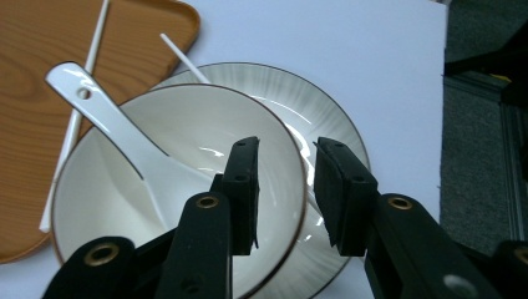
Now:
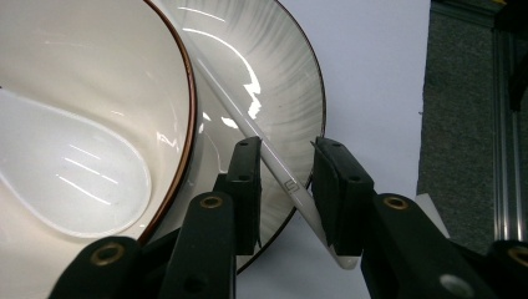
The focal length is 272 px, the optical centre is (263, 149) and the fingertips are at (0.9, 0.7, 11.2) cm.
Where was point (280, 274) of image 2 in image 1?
out of view
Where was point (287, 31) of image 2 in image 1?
[341, 121]
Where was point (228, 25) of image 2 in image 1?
[294, 113]
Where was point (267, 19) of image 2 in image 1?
[326, 112]
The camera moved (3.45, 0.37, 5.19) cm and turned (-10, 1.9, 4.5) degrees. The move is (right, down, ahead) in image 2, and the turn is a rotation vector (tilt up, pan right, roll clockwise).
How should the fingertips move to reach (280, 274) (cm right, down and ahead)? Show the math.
Same point in image 1: out of view, so can't triangulate
Depth ≈ 13.3 cm
Right of the camera = (x - centre x) * depth / focal length = (280 - 263) * 13.3 / 272 = 0.8 cm
Down from the camera = (y - centre y) * depth / focal length = (274 - 149) * 13.3 / 272 = 6.1 cm
Offset = (right, down, depth) - fingertips = (0.8, 6.1, 13.3) - (0.9, 0.7, 11.2) = (-0.1, 5.4, 2.1) cm
Would the fingertips close on that exact spot? no
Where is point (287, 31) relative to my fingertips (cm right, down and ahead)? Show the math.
Same point in image 1: (341, 121)
Lens distortion: small
Corrected for the turn = (341, 121) rotated by (10, -1.9, -4.5) degrees = (330, 66)
Parallax in x = 330 - 287 = 43 px
Pixels from centre = 330 - 263 = 67 px
Depth = (focal length * move right - pixels from centre * move ahead) / parallax = (272 * 3.45 - 67 * 5.19) / 43 = (938.4 - 347.73) / 43 = 590.67 / 43 = 13.7 cm
Right of the camera = (x - centre x) * depth / focal length = (287 - 263) * 13.7 / 272 = 1.2 cm
Down from the camera = (y - centre y) * depth / focal length = (31 - 149) * 13.7 / 272 = -5.9 cm
Offset = (right, down, depth) - fingertips = (1.2, -5.9, 13.7) - (0.9, 0.7, 11.2) = (0.3, -6.6, 2.5) cm
Would the fingertips close on that exact spot? no
